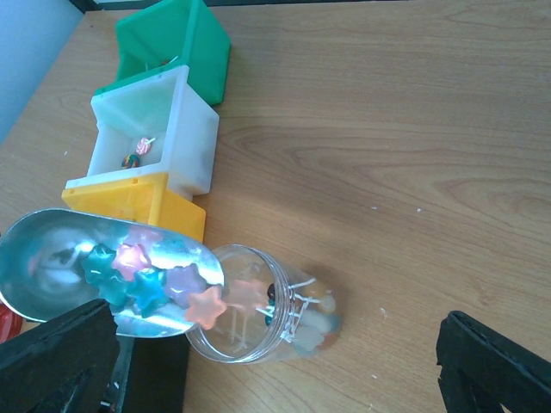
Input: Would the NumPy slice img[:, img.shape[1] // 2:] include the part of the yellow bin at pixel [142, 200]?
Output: no
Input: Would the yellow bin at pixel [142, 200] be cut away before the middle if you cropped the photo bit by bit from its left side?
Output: yes
